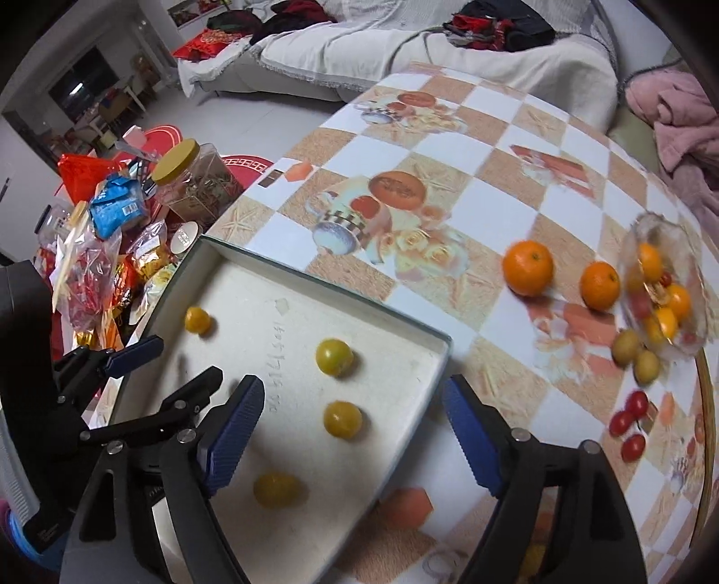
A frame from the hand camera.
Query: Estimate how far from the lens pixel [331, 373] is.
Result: ~16.3 centimeters
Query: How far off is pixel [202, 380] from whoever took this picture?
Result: ~15.0 centimeters
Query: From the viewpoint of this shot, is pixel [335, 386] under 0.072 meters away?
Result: no
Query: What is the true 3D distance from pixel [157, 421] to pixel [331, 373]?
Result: ~10.6 centimeters
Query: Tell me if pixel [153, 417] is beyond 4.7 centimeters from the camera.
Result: yes
